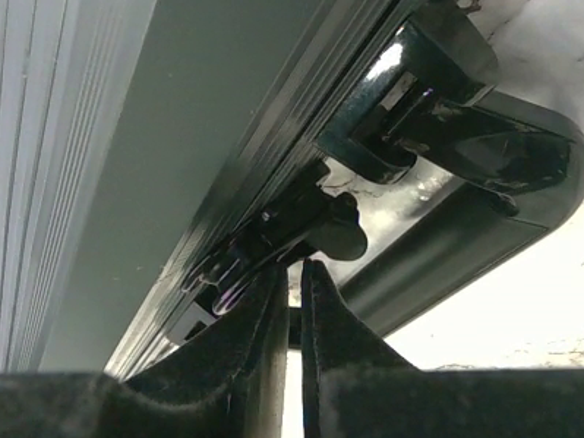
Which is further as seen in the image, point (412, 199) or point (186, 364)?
point (412, 199)

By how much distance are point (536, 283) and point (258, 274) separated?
0.085m

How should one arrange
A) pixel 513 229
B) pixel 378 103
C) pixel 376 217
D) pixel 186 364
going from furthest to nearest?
pixel 376 217
pixel 513 229
pixel 378 103
pixel 186 364

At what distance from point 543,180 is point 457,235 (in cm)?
2.9

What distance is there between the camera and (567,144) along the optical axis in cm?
11.7

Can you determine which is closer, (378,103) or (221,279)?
(378,103)

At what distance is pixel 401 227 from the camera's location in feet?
0.613

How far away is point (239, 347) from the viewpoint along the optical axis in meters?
0.089

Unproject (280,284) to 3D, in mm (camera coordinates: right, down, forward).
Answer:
(-3, 15, 129)

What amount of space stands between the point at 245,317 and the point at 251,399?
0.027 metres

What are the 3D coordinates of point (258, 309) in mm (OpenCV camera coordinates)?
(-6, 17, 106)

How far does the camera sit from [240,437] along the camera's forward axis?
2.70 inches

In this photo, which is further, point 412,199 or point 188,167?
point 412,199

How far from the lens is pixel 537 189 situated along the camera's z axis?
12.3 cm

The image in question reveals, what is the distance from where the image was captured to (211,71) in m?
0.096

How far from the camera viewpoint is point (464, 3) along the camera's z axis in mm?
136

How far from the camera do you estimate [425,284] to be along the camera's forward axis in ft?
0.531

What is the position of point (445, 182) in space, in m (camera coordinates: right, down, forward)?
(0.045, -0.011, 0.167)

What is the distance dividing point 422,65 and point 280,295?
0.059m

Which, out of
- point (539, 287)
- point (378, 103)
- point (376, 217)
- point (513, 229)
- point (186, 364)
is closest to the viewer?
point (186, 364)

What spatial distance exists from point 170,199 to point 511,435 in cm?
10.0

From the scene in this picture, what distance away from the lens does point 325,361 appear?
0.082 metres

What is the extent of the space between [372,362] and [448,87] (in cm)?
4.8
